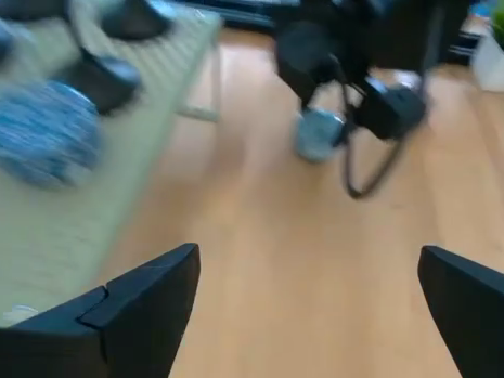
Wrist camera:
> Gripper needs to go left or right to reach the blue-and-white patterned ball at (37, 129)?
left
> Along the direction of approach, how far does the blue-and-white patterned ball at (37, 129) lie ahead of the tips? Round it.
about 10cm
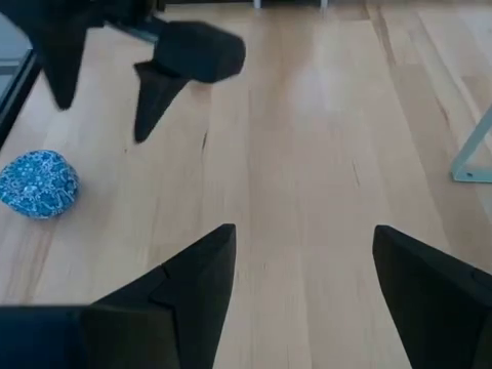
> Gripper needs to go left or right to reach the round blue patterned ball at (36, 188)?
left
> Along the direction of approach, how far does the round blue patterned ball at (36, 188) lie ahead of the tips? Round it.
about 18cm
